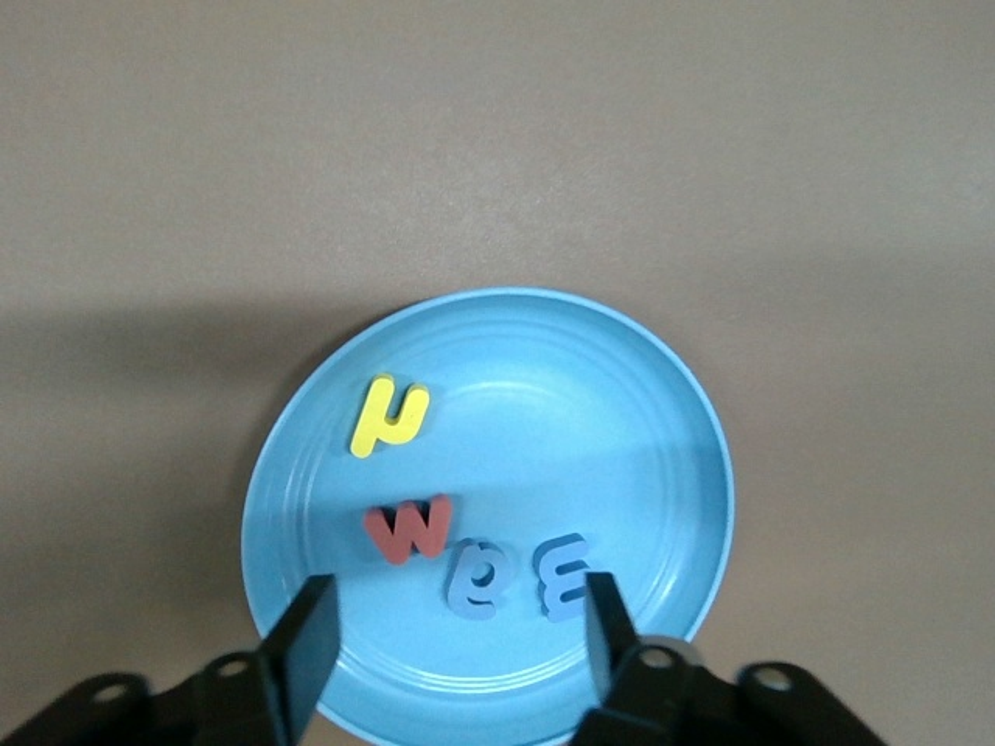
<question>Left or right of the gripper: the yellow n-like letter seen at 381,417?</question>
<answer>left</answer>
<question>Quick check: fingertips to the yellow n-like letter seen at 381,417, along the approach axis, how far? Roughly is fine.</question>
<answer>8cm</answer>
